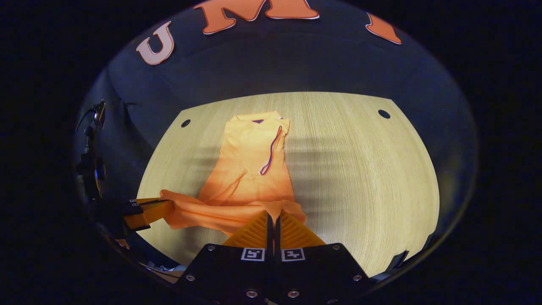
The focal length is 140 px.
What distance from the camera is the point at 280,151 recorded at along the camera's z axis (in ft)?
1.133

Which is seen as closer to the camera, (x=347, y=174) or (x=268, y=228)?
(x=268, y=228)

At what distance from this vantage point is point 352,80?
37.0cm

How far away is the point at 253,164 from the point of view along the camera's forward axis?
33.6 cm

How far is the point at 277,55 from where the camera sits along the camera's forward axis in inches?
12.66

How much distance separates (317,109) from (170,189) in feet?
1.934

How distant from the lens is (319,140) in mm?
350

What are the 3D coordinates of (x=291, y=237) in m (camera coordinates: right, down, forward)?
(0.017, 0.077, 0.094)

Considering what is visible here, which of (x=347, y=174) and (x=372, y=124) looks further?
(x=372, y=124)

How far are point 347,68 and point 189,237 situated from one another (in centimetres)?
78.7

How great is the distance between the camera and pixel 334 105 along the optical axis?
0.414 meters

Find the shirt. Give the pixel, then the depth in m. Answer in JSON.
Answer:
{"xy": [249, 165], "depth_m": 0.336}

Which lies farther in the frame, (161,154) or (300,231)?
(161,154)

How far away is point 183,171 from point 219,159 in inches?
5.99

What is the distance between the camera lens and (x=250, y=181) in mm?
314

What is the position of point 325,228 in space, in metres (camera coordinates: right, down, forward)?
(0.113, 0.171, 0.232)

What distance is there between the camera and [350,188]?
10.51 inches

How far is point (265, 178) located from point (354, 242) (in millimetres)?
276

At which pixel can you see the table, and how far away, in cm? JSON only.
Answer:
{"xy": [360, 169], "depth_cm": 28.4}
